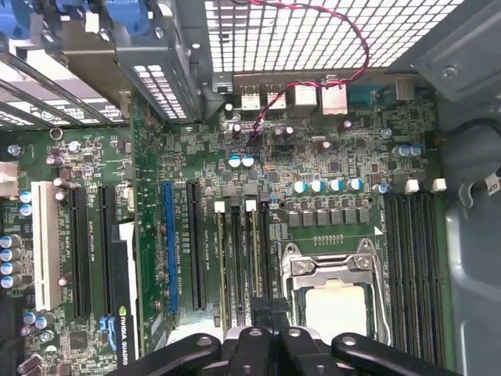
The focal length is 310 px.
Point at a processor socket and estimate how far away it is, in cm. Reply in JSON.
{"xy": [336, 301], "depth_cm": 21.9}
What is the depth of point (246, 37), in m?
0.151
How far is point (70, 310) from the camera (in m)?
0.217
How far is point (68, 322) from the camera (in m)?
0.216
